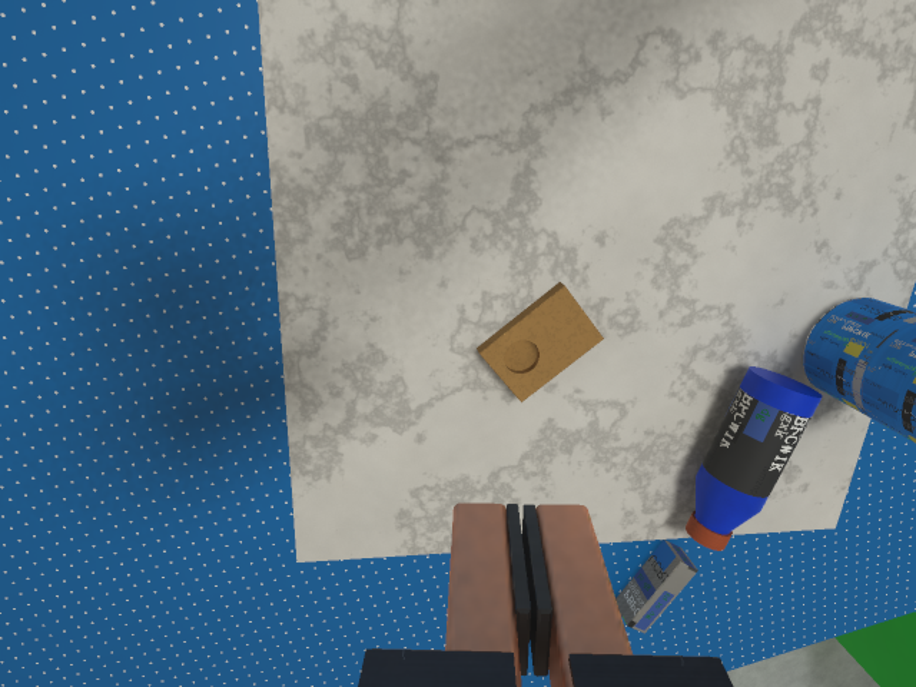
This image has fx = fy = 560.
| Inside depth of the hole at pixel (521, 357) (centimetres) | 0.5 |
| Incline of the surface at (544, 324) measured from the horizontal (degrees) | 0 |
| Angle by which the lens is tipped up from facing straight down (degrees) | 21 |
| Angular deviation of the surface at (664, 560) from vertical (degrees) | 0 |
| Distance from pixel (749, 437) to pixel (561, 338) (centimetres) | 14.7 |
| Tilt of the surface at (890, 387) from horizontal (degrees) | 90 |
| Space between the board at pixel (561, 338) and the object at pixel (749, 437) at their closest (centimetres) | 10.9 |
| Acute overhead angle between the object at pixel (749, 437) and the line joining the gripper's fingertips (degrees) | 73 |
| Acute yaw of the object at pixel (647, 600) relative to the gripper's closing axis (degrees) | 58 |
